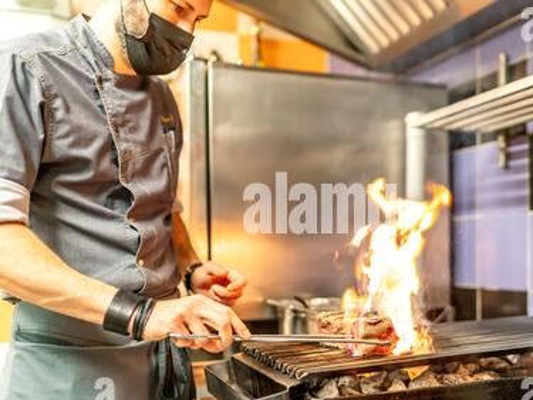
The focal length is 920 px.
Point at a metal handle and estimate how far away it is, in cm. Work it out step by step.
Location: (284, 338)
Edge pixels: (168, 335), (390, 343)
Span in pixels = sqrt((390 - 168)^2 + (343 - 335)^2) = 222 px
Actual span ≈ 45.0 cm
Depth = focal length * actual span / span in pixels = 920 * 45.0 / 222 = 186.5 cm
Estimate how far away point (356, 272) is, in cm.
273.6
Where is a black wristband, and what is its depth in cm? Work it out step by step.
Location: (121, 312)
Edge pixels: (111, 330), (131, 292)
Span in pixels = sqrt((131 - 111)^2 + (330 - 292)^2) = 43 px
Actual span ≈ 8.4 cm
Depth = focal length * actual span / span in pixels = 920 * 8.4 / 43 = 179.7 cm
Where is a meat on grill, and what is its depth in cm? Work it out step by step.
Location: (358, 332)
Edge pixels: (317, 320), (397, 340)
Span in pixels = sqrt((397 - 317)^2 + (340 - 320)^2) = 82 px
Actual span ≈ 17.4 cm
Depth = focal length * actual span / span in pixels = 920 * 17.4 / 82 = 195.2 cm
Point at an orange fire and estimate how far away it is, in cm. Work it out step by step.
Location: (395, 264)
Edge pixels: (394, 353), (401, 200)
Span in pixels = sqrt((401 - 394)^2 + (353 - 200)^2) = 153 px
Actual span ≈ 39.3 cm
Depth = focal length * actual span / span in pixels = 920 * 39.3 / 153 = 236.3 cm
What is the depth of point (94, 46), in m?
2.02
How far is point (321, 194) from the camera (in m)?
2.68
